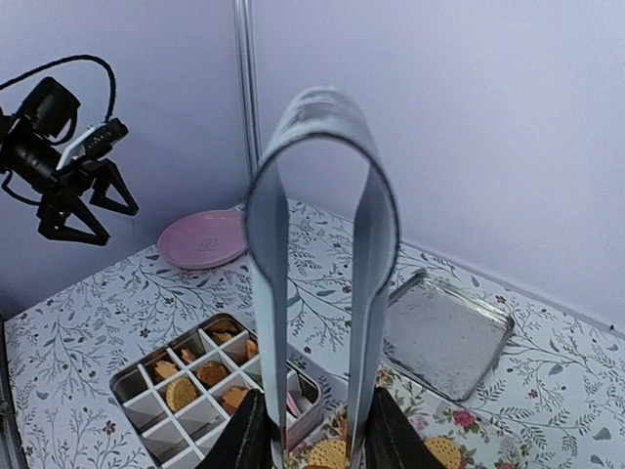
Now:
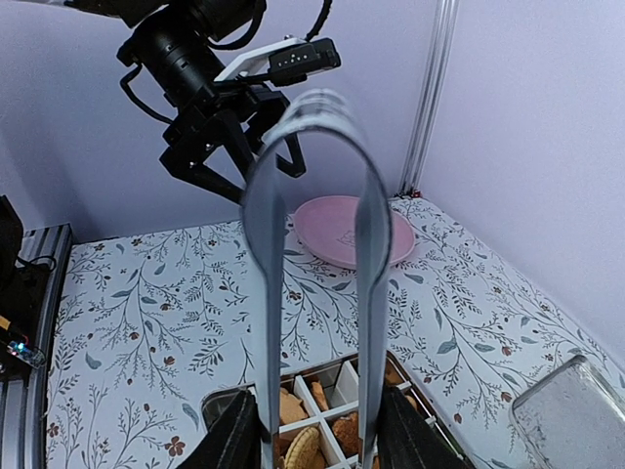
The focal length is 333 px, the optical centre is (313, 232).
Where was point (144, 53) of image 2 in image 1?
[10, 162]
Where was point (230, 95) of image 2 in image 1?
[70, 174]
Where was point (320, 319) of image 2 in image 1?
[190, 311]
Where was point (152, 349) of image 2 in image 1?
[80, 370]
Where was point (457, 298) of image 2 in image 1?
[299, 262]
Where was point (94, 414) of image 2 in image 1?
[53, 428]
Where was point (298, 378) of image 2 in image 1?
[168, 349]
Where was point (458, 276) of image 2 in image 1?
[299, 245]
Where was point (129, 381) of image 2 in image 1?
[70, 397]
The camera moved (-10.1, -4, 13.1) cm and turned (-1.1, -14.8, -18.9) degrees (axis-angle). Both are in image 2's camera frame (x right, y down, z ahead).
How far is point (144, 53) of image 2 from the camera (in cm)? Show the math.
In image 1: (10, 162)
Lens distortion: too large to triangulate
Depth ≈ 24.0 cm
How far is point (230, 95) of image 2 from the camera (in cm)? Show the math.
In image 1: (70, 174)
Lens distortion: too large to triangulate
Depth ≈ 24.1 cm
